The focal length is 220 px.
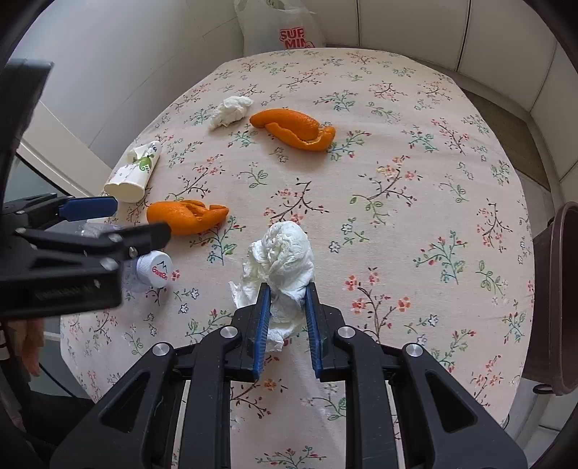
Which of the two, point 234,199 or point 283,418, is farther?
point 234,199

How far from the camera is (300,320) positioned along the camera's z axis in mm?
114

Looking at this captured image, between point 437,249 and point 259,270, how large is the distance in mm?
144

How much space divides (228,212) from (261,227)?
35mm

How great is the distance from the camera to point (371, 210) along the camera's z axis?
18.0 cm

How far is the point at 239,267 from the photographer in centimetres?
18.5

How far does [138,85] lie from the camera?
13.85 inches

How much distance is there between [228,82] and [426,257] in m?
0.395

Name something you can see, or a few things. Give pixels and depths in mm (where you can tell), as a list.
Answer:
- round table (415, 216): 171 mm
- brown bin (557, 299)
- crumpled white tissue (284, 256): 112 mm
- white plastic bag (280, 30)

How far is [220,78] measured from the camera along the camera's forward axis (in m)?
0.330

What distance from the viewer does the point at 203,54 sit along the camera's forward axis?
47.7cm

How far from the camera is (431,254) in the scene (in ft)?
0.515

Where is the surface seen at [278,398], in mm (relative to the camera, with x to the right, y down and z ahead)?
(-9, 127, 139)

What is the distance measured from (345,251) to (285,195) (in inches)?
2.95

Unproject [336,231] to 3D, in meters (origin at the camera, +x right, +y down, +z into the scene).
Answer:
(0.039, -0.003, 0.180)

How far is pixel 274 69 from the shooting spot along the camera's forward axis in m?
0.302

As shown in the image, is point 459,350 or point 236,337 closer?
point 236,337

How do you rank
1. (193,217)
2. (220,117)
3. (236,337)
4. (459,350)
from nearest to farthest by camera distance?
(236,337), (459,350), (193,217), (220,117)
